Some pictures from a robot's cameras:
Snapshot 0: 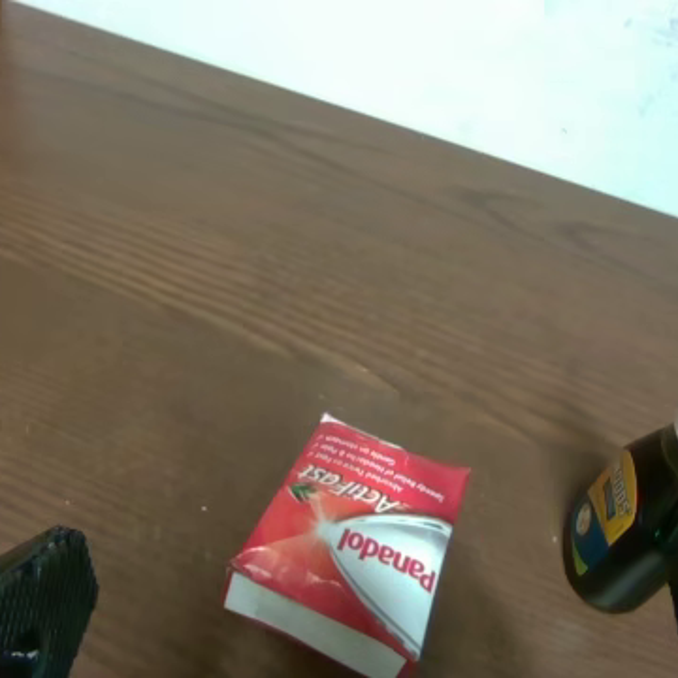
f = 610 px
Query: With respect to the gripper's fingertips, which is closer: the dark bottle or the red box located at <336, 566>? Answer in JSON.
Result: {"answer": "red box"}
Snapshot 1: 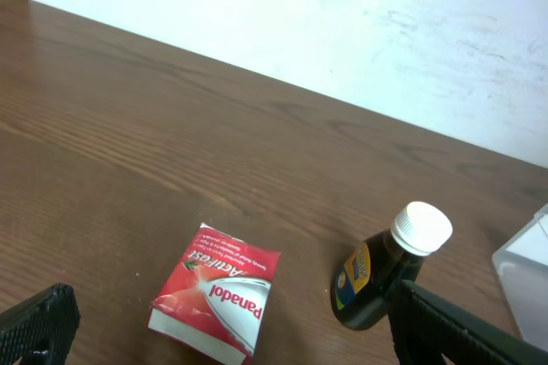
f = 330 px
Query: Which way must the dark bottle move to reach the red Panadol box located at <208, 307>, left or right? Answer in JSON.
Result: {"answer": "left"}
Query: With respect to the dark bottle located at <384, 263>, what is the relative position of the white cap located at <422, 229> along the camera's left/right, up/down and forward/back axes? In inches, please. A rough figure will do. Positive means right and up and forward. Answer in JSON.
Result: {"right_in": 1, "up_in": 1, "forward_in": -1}
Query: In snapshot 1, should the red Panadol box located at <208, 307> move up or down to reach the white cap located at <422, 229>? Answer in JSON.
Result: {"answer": "up"}
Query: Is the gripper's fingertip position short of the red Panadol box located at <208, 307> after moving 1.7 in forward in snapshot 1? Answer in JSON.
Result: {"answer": true}
